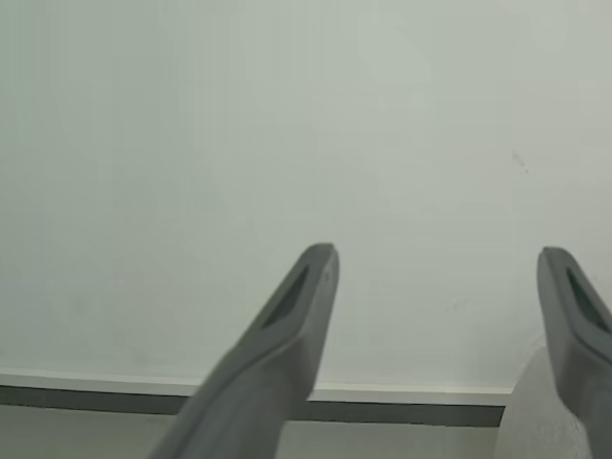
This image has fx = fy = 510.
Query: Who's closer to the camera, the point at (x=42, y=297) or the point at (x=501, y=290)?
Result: The point at (x=501, y=290)
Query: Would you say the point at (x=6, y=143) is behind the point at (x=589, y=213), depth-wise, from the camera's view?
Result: Yes
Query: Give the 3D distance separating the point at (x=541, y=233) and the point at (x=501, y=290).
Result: Approx. 4.1 in
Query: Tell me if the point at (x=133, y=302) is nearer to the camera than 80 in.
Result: Yes
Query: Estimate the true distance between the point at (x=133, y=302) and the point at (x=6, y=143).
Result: Approx. 10.6 in
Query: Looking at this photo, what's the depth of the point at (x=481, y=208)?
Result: Approx. 25.6 in
